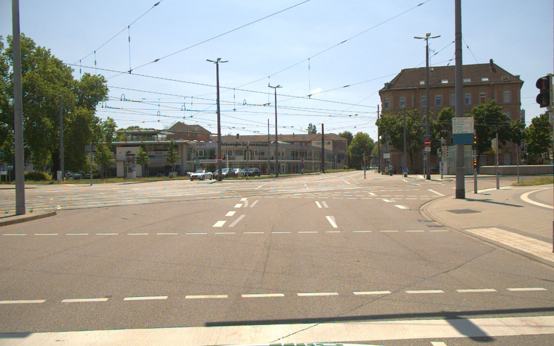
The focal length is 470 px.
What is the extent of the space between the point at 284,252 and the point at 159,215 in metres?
7.96

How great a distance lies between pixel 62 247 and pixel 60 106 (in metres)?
52.5

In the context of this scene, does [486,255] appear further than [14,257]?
Yes

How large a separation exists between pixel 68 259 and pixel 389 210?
12284mm

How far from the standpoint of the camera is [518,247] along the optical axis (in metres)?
9.35

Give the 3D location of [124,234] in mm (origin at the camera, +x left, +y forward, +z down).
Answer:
(3772, 11187, 1475)

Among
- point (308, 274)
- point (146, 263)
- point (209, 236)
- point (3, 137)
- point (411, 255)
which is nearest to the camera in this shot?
point (308, 274)

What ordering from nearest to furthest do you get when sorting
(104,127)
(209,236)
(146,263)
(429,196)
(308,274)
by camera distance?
(308,274) < (146,263) < (209,236) < (429,196) < (104,127)

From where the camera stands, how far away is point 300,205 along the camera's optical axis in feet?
63.2

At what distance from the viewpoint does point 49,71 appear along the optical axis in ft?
227

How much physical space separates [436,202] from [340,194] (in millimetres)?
5805

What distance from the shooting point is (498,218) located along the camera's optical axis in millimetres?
13806

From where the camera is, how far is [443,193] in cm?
2617

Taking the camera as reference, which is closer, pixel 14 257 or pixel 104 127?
pixel 14 257

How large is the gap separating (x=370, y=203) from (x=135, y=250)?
13.0m

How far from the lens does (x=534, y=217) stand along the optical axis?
13.8 metres

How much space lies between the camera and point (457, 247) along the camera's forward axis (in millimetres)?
9444

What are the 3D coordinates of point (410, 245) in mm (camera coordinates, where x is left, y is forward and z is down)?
(-2649, 9596, 1487)

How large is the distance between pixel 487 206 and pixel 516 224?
5.22 metres

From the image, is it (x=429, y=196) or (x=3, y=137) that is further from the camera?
(x=3, y=137)

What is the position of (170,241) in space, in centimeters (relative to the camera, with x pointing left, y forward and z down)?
(241, 1009, 148)

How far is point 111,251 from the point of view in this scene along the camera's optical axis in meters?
8.79

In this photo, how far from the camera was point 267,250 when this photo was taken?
8.97 metres
